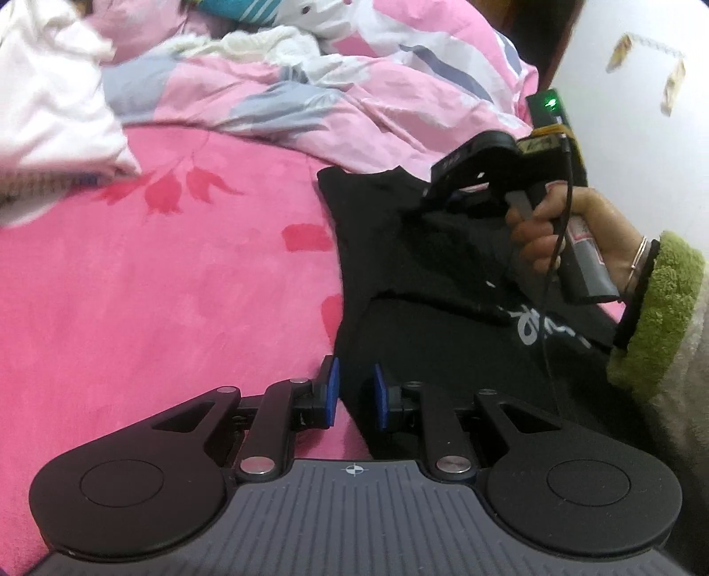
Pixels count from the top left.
whether the point at (188, 179) is farther from the viewer than the point at (179, 426)
(yes/no)
yes

What's the distance to the point at (386, 168) from the camera position, in centimetres? Roughly is fine.
42 cm

depth from camera for the point at (487, 418)
Answer in centimetres. Roughly is fine.
8 cm

